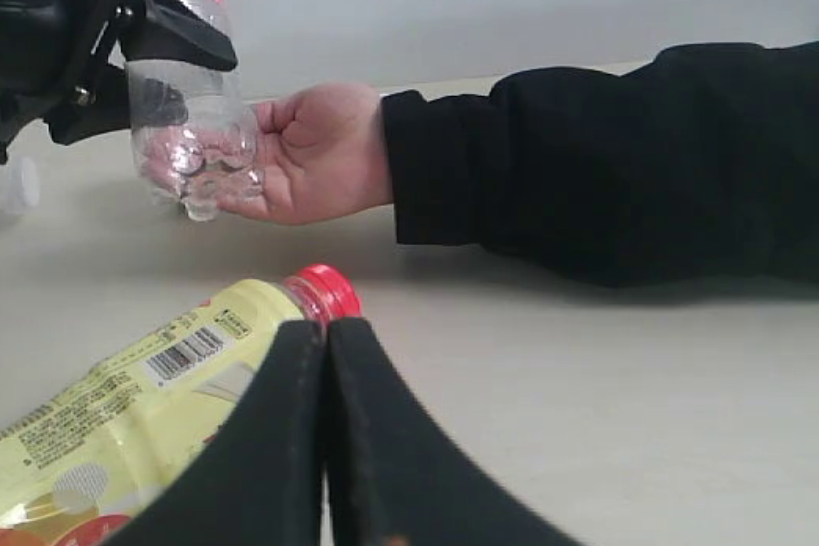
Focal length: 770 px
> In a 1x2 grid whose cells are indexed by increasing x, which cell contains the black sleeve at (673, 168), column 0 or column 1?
column 1
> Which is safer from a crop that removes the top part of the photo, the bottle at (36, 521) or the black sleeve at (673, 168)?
the bottle
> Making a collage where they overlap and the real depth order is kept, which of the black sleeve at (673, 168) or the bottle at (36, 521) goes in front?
the bottle
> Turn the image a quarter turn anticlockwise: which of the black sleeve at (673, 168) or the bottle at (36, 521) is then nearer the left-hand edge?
the black sleeve
